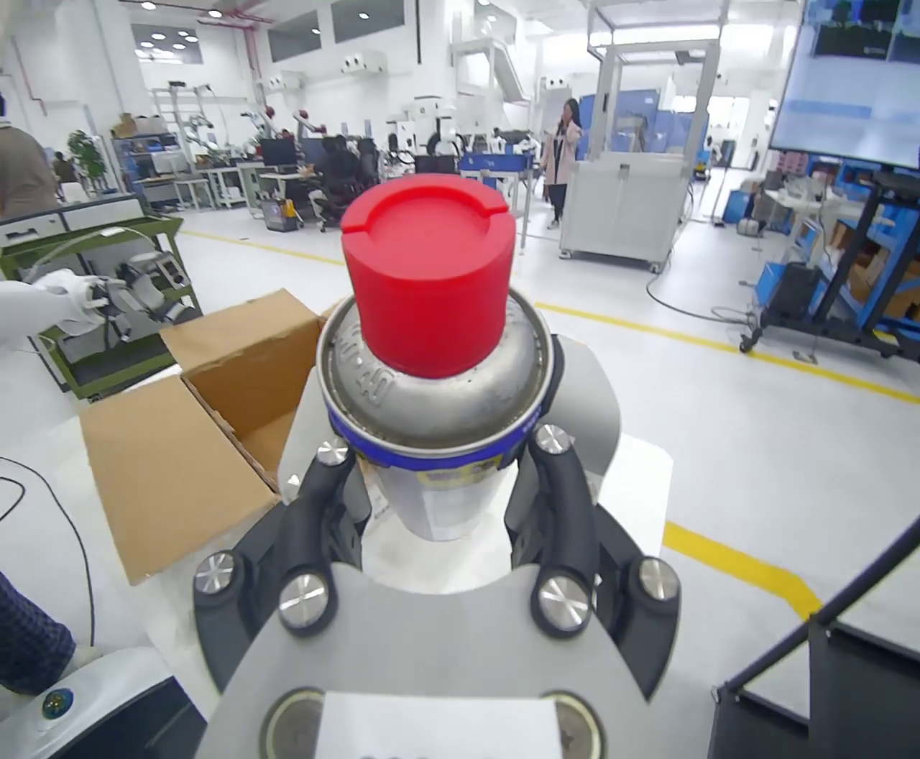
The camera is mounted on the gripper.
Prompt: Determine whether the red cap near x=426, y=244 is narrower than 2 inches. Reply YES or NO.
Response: YES.

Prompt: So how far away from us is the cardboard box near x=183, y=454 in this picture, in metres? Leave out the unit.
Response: 0.36

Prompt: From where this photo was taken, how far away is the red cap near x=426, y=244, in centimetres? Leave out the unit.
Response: 7

